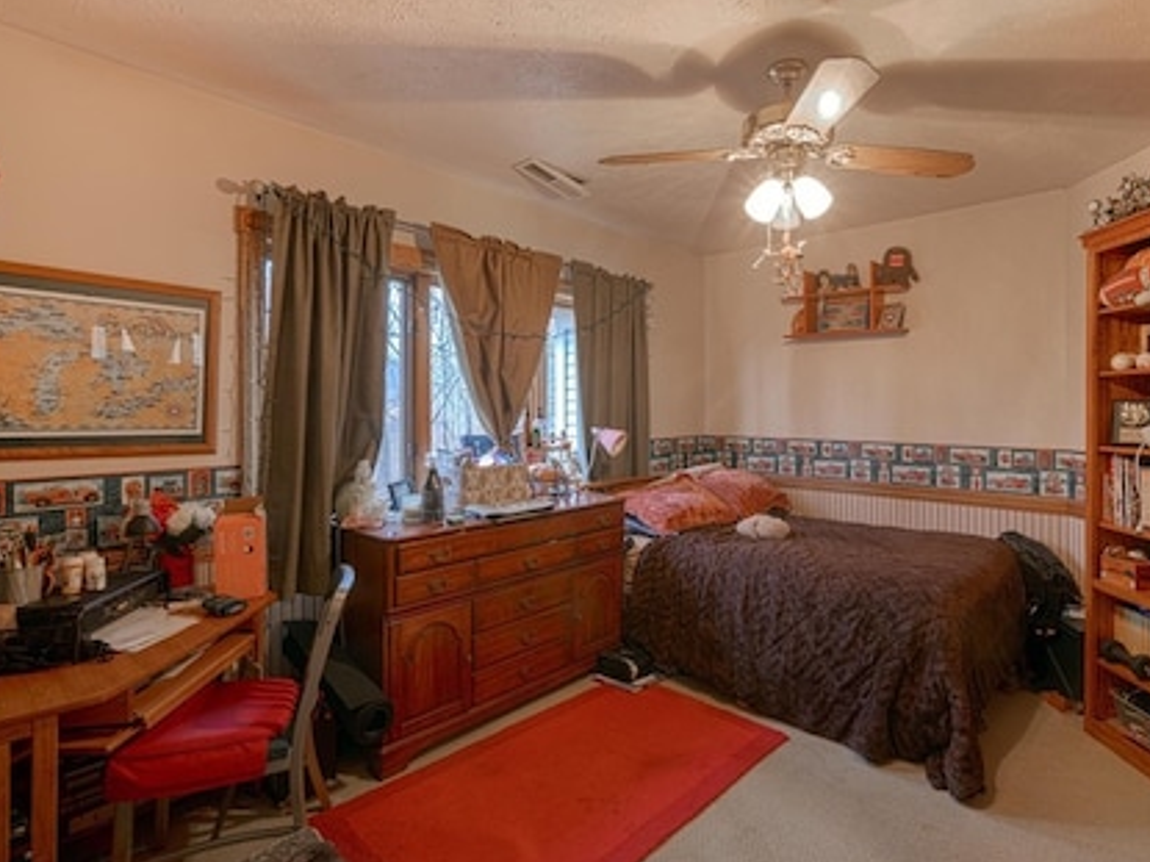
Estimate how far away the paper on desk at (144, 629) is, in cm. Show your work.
Edges: (91, 637), (197, 618)
Real span ≈ 29.3 cm
Apparent span = √((197 − 91)² + (637 − 618)²) = 108 px
Focal length ≈ 620 px
Depth = focal length × real span ÷ apparent span = 620 × 29.3 ÷ 108 = 168.2 cm
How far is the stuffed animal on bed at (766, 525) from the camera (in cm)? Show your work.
Edges: (734, 527), (791, 527)
Real span ≈ 29.1 cm
Apparent span = 791 − 734 = 57 px
Depth = focal length × real span ÷ apparent span = 620 × 29.1 ÷ 57 = 316.5 cm
